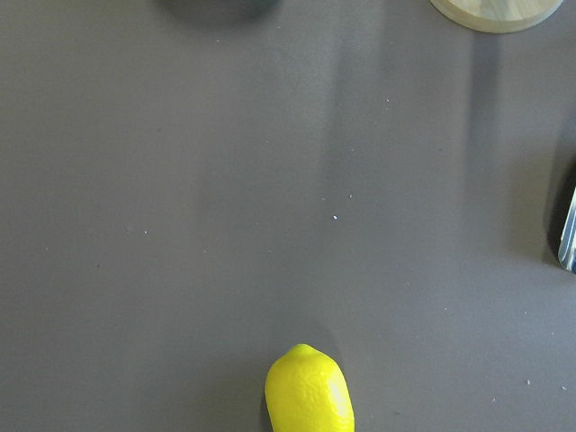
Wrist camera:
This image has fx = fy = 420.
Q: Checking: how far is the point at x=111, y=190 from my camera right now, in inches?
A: Somewhere near 14.7 in.
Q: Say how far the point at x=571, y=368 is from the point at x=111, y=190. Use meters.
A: About 0.423 m apart.
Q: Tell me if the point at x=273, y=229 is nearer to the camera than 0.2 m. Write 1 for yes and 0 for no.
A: 0
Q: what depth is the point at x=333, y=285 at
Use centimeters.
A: Its depth is about 35.7 cm.
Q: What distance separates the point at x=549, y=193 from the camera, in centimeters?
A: Looks like 36.5 cm.
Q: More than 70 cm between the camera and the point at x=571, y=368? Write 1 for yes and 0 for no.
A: 0
